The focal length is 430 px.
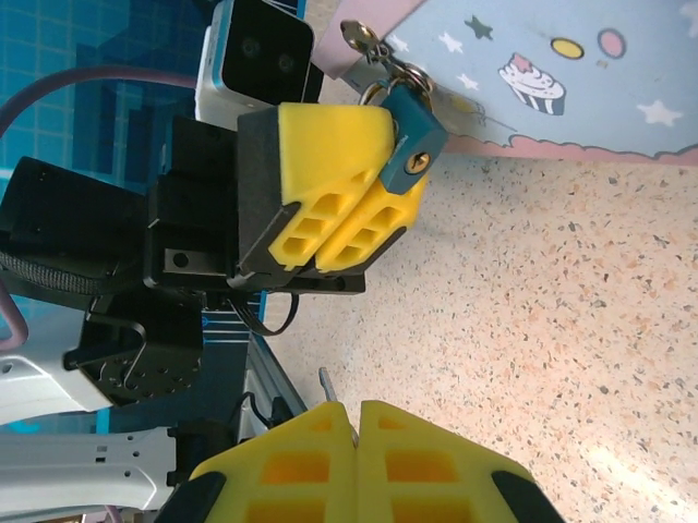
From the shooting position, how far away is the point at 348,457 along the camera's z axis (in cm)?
6.7

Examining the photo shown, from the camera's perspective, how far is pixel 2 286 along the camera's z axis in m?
0.206

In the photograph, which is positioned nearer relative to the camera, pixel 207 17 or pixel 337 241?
pixel 337 241

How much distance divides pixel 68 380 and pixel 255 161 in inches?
8.21

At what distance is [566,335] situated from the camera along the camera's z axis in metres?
0.200

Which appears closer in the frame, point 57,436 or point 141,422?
point 57,436

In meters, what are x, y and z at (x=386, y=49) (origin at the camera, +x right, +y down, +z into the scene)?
(0.011, -0.067, 0.132)

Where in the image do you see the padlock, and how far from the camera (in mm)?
[414,132], 123 mm

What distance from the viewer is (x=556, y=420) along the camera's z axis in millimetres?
201

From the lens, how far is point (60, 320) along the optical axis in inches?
10.80

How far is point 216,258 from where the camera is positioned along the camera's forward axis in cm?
17.5

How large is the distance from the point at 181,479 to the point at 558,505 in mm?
354

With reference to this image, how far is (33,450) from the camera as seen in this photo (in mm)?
359

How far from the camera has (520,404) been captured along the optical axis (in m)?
0.221

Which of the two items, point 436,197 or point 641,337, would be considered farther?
point 436,197

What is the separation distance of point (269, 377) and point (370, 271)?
33.5 centimetres

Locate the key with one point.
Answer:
[325,385]

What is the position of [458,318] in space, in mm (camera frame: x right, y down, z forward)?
(68, 33, 270)

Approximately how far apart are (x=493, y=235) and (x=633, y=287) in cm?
8.5
